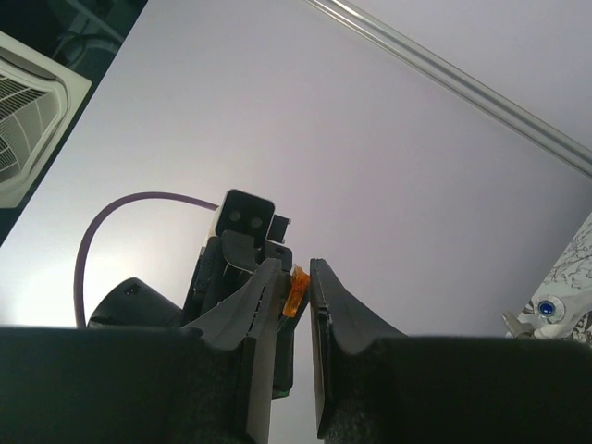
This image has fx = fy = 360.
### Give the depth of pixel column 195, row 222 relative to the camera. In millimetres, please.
Around 703 mm

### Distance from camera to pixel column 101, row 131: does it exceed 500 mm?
Yes

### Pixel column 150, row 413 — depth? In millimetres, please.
Around 32 mm

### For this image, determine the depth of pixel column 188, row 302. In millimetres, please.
Around 232 mm

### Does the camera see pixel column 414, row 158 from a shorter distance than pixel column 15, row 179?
Yes

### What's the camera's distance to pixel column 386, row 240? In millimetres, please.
Around 687 mm

